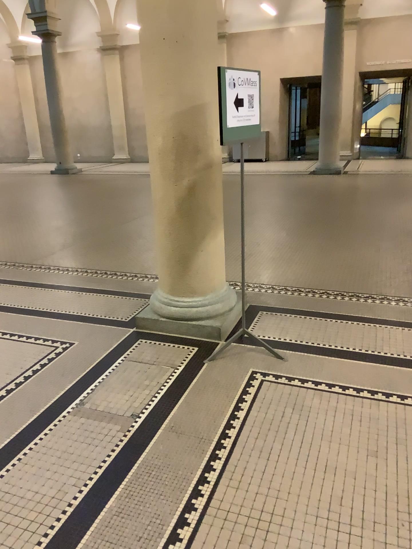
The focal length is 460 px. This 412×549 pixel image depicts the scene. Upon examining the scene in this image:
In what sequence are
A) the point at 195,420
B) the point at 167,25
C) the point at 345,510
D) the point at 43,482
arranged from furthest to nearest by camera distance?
the point at 167,25 → the point at 195,420 → the point at 43,482 → the point at 345,510

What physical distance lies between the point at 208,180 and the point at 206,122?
40cm

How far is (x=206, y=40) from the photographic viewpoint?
9.90 feet

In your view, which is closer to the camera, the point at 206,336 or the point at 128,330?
the point at 206,336

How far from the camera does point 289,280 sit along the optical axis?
443 centimetres

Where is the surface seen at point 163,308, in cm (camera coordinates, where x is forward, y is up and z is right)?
(353, -31, -33)

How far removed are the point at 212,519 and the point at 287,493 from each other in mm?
348

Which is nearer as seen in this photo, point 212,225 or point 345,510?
point 345,510

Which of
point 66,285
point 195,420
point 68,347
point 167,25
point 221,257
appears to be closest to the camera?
point 195,420

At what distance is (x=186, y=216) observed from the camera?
10.7 ft

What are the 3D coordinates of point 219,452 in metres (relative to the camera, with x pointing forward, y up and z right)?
(2.23, -0.90, 0.07)

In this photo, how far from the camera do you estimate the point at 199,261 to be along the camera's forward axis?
134 inches

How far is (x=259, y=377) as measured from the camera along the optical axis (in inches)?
112

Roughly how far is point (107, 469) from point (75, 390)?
0.77 metres

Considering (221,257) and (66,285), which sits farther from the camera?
(66,285)

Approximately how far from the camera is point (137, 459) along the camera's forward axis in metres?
2.22

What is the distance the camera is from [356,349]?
10.2 feet

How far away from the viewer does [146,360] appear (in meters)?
3.13

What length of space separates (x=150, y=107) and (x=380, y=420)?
2416 mm

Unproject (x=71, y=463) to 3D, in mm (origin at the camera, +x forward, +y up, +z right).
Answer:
(2201, -942, -649)

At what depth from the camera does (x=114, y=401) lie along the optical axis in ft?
8.81

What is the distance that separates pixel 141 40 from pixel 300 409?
2.49 m

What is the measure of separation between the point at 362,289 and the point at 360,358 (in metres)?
1.30
